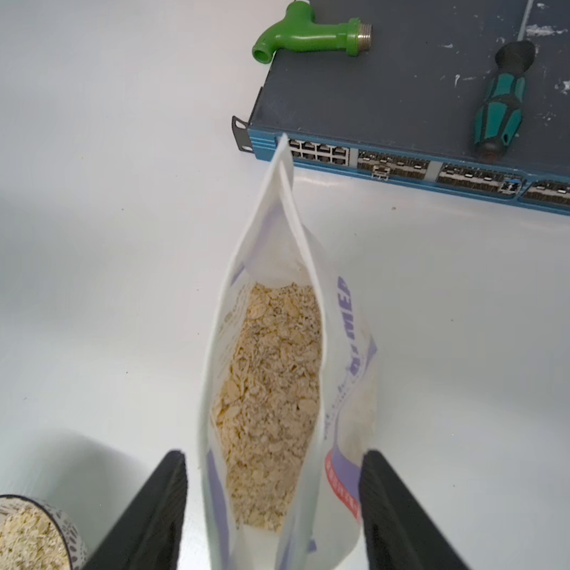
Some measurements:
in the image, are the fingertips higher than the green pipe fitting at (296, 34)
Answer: No
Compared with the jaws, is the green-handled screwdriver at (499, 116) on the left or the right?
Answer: Right
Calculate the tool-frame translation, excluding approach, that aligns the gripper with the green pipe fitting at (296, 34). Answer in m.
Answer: Right: 0.02 metres, up: 0.11 metres
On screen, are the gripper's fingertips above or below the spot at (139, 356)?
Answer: Below
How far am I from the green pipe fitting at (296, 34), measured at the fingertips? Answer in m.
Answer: 0.34 metres
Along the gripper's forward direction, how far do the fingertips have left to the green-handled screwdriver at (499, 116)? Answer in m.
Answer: 0.21 metres
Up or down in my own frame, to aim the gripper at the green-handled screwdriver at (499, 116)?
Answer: Up
